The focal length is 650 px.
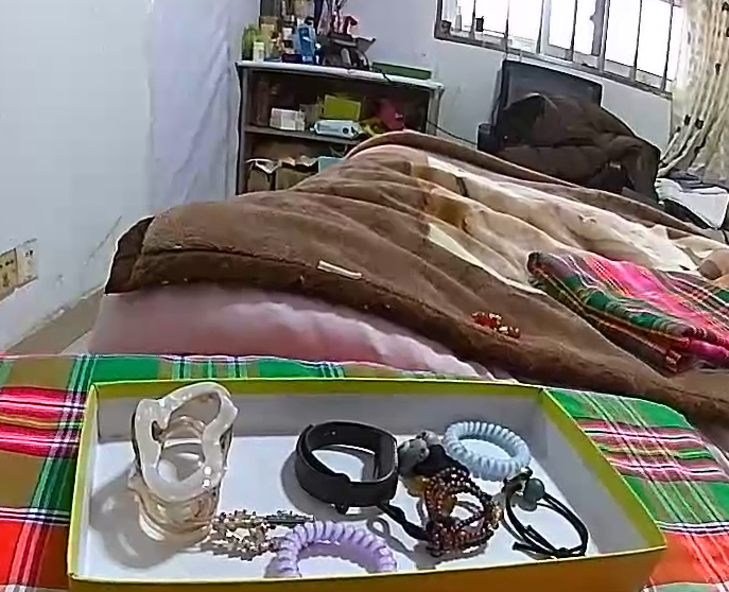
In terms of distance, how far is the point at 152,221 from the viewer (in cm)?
65.4

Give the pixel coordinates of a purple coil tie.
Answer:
[329, 540]

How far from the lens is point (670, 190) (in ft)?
7.963

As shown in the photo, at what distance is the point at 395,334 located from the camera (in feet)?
1.914

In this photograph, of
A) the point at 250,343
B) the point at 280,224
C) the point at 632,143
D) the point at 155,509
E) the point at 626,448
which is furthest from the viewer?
the point at 632,143

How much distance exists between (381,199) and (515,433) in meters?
0.540

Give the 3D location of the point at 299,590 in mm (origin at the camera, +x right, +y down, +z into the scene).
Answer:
(-21, 108, 224)

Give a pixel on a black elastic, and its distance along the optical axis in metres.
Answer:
[547,519], 0.336 metres

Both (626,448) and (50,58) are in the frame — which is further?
(50,58)

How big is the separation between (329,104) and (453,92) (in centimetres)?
55.1

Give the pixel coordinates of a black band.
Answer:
(345,466)

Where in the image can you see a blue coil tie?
[488, 445]

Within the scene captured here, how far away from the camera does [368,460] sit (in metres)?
0.356

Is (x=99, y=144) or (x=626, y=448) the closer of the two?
(x=626, y=448)

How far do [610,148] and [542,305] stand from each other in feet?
5.956

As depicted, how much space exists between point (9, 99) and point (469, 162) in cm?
122.6

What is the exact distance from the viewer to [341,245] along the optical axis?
0.670 meters

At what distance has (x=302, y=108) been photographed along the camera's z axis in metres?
2.508

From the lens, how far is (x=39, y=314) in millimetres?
1348

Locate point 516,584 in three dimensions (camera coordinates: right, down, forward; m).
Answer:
(0.071, 0.117, 0.258)

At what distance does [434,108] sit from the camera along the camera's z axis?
98.45 inches
